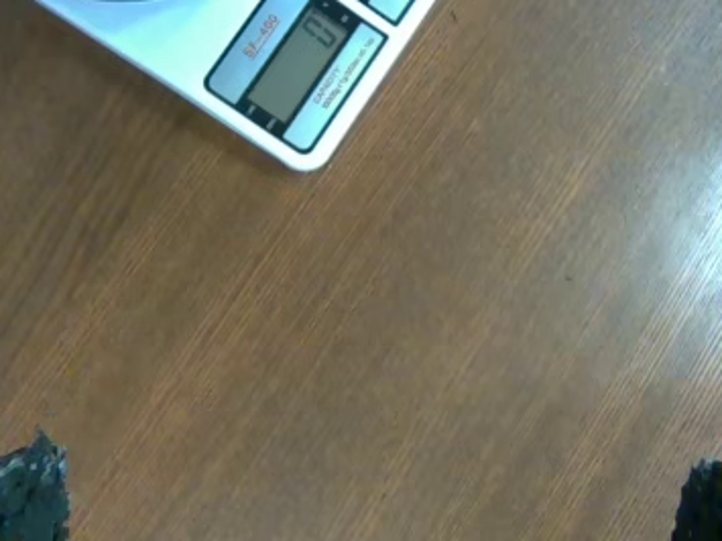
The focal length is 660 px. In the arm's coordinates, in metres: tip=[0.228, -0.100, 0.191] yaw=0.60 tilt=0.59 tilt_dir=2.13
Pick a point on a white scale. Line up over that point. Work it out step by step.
White scale: pixel (271, 43)
Where the gripper would land: (368, 393)
Offset right in the image ≈ -0.045 m
Offset up in the image ≈ 0.153 m
Image right, in the arm's axes = (cos(yaw), sin(yaw)) = (cos(0.60), sin(0.60)) = (0.825, 0.565)
Image up, in the arm's axes = (-sin(yaw), cos(yaw)) = (-0.565, 0.825)
Move = offset right · image right + offset up · image up = -0.045 · (0.825, 0.565) + 0.153 · (-0.565, 0.825) = (-0.124, 0.101) m
Target = tip + move = (0.228, -0.100) + (-0.124, 0.101) = (0.104, 0.001) m
Distance to move = √((-0.124)² + 0.101²) = 0.160 m
Lined up to begin with (within 0.02 m)? 0.160 ≥ 0.02, so no
